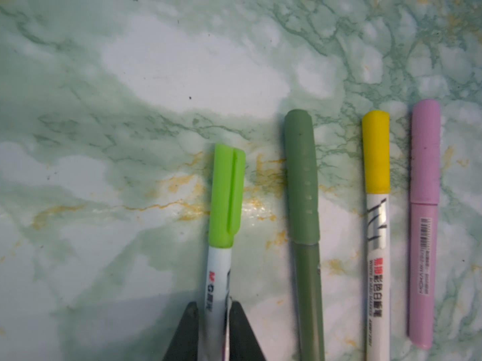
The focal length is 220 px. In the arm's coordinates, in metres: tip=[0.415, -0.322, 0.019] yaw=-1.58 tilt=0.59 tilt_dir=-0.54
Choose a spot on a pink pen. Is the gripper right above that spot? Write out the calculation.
Pink pen: pixel (425, 115)
Where the gripper would land: (210, 314)
Gap right in the image ≈ 0.130 m
Gap up in the image ≈ 0.088 m
Image right, in the arm's axes = (cos(yaw), sin(yaw)) = (cos(-1.58), sin(-1.58)) = (-0.009, -1.000)
Image up, in the arm's axes = (-sin(yaw), cos(yaw)) = (1.000, -0.009)
Move = gap right * image right + gap up * image up = 0.130 * (-0.009, -1.000) + 0.088 * (1.000, -0.009) = (0.087, -0.131) m
Target = tip + move = (0.415, -0.322) + (0.087, -0.131) = (0.502, -0.453) m
Distance to move = sqrt(0.087^2 + (-0.131)^2) = 0.157 m
Lined up (within 0.02 m)? 0.157 >= 0.02, so no
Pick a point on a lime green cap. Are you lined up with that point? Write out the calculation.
Lime green cap: pixel (228, 182)
Where the gripper would land: (210, 314)
Gap right in the image ≈ 0.007 m
Gap up in the image ≈ 0.051 m
Image right, in the arm's axes = (cos(yaw), sin(yaw)) = (cos(-1.58), sin(-1.58)) = (-0.009, -1.000)
Image up, in the arm's axes = (-sin(yaw), cos(yaw)) = (1.000, -0.009)
Move = gap right * image right + gap up * image up = 0.007 * (-0.009, -1.000) + 0.051 * (1.000, -0.009) = (0.051, -0.007) m
Target = tip + move = (0.415, -0.322) + (0.051, -0.007) = (0.466, -0.329) m
Distance to move = sqrt(0.051^2 + (-0.007)^2) = 0.051 m
Lined up (within 0.02 m)? 0.051 >= 0.02, so no
